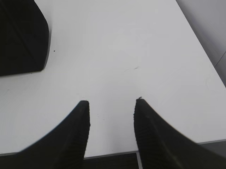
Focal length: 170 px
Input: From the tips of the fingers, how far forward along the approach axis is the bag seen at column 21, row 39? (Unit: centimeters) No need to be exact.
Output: 19 cm
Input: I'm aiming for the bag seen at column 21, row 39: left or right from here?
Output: left
